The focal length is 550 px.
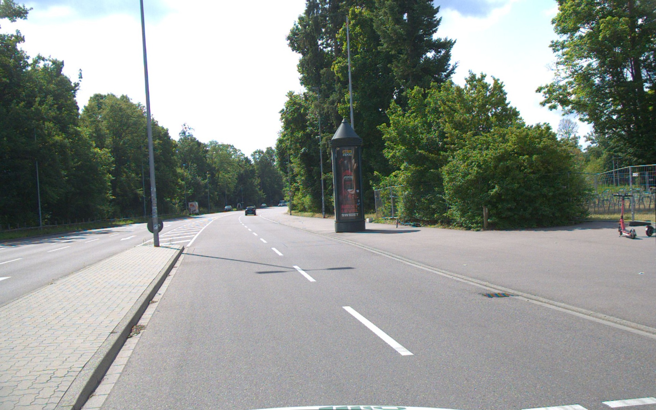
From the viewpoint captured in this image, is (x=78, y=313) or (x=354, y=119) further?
(x=354, y=119)

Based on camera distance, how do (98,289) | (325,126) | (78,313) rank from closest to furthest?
(78,313) < (98,289) < (325,126)

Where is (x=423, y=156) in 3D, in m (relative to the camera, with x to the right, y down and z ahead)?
(4.61, -2.19, 28.18)

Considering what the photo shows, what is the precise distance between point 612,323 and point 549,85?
4742cm

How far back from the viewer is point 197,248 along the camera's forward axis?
2161cm

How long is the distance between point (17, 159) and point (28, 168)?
335 inches

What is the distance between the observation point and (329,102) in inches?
1847

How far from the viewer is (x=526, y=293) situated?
9.34 meters

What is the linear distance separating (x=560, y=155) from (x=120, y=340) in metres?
17.8

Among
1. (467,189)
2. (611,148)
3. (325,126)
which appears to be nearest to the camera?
(467,189)

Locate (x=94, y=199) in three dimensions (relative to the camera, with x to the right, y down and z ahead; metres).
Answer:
(-27.87, -0.29, 64.39)

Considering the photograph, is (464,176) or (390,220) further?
(390,220)

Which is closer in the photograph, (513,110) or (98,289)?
(98,289)

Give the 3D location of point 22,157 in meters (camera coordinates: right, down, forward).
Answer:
(-25.12, -3.41, 44.56)

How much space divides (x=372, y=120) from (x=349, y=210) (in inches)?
648

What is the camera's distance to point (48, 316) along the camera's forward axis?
25.5 feet

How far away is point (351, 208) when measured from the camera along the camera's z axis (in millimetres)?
27079

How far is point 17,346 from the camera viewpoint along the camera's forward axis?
6112 mm

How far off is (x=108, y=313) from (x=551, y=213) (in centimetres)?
1774

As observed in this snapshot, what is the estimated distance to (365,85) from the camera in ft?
139

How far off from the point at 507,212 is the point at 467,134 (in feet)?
16.0

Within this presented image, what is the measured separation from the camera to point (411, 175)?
28544 mm

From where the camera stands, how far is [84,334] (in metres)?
6.43
